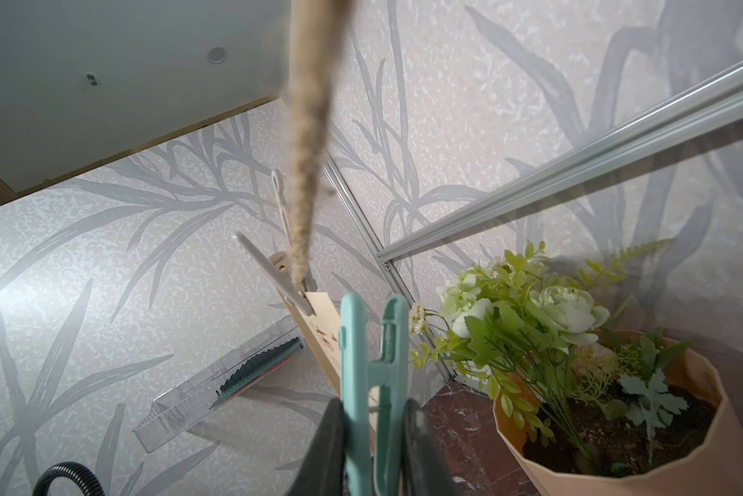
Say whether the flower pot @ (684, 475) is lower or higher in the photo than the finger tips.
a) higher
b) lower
b
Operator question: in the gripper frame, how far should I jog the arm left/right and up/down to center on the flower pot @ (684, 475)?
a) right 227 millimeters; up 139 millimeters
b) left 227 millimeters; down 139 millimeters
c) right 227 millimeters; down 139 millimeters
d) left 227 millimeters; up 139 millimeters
c
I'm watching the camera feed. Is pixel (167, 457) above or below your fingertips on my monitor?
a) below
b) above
a
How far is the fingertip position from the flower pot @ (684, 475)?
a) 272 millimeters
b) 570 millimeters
a
